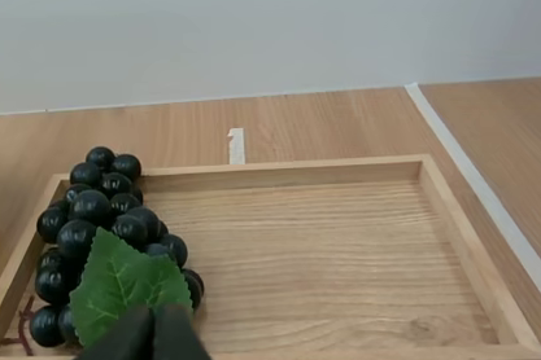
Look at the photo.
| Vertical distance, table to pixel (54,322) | 32 mm |
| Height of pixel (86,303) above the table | 56 mm |
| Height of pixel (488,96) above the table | 0 mm |
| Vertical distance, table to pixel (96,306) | 54 mm |
